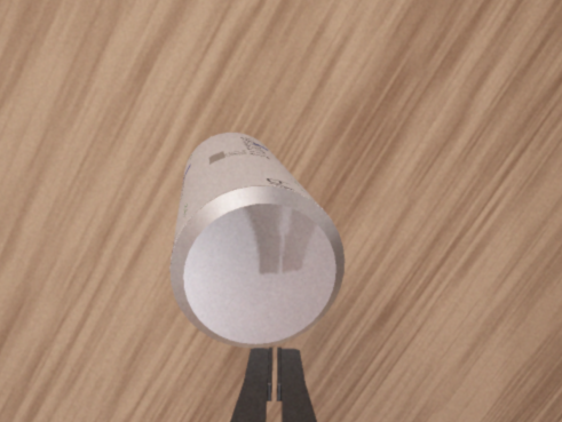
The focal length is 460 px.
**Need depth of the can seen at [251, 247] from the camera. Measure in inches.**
5.2

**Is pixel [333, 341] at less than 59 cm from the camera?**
Yes

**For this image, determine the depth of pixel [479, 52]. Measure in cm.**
26.5

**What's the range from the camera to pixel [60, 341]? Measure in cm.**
27.2

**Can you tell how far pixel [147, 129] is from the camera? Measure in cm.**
24.6

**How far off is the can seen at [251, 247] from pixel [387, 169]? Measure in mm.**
165

